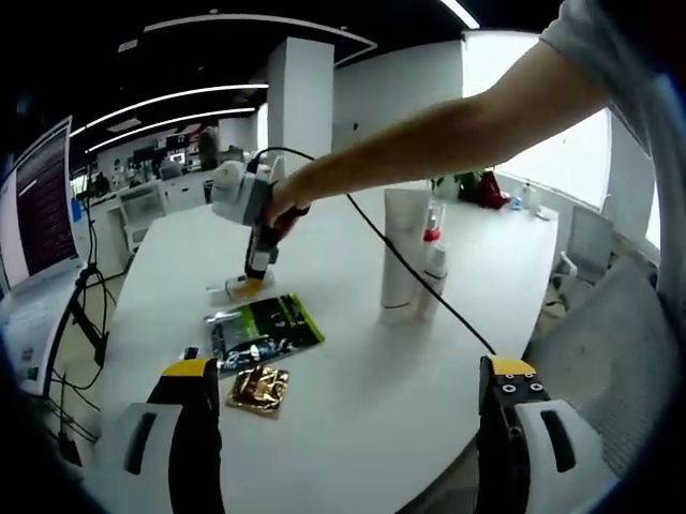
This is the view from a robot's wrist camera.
Could you work out the distance between the point at <374, 312> and the point at <494, 285> (mm)? Answer in JSON.
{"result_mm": 269}

Could you work out the distance between the point at <456, 260> and the point at <517, 246> (mm)? Answer in JSON.
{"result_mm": 301}

Could you work out the distance between the point at <376, 403> and the point at <199, 144> (mm)? Answer in JSON.
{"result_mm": 4194}

